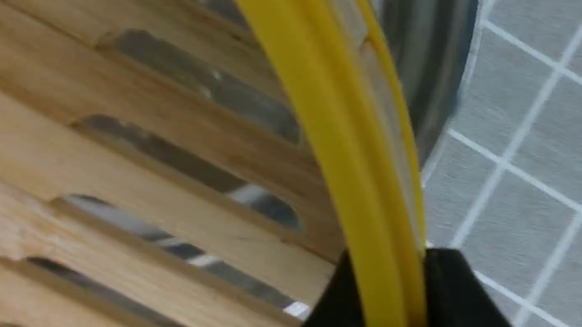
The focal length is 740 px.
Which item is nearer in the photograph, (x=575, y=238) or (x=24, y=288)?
(x=24, y=288)

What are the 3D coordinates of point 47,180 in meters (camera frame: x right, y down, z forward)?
(-0.036, 0.002, 0.118)

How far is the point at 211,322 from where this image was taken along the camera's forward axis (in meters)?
0.125

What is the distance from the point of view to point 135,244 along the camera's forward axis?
12.3 cm

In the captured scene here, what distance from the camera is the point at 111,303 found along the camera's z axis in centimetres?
12.8

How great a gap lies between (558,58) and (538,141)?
1.36 inches

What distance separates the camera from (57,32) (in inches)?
4.32

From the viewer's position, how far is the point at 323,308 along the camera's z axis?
0.315ft

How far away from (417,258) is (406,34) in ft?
0.655

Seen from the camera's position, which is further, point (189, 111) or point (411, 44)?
point (411, 44)

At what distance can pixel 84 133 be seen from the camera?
11.6cm

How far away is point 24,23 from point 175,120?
2.5cm

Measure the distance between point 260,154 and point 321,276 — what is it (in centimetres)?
2.2

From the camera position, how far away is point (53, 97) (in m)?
0.114

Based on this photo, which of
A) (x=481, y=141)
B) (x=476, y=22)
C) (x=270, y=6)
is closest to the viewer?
(x=270, y=6)

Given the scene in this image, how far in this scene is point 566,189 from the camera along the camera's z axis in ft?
0.953

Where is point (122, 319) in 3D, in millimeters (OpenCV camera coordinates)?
(-27, 25, 128)

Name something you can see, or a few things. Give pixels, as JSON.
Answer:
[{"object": "steamer", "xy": [270, 31]}]
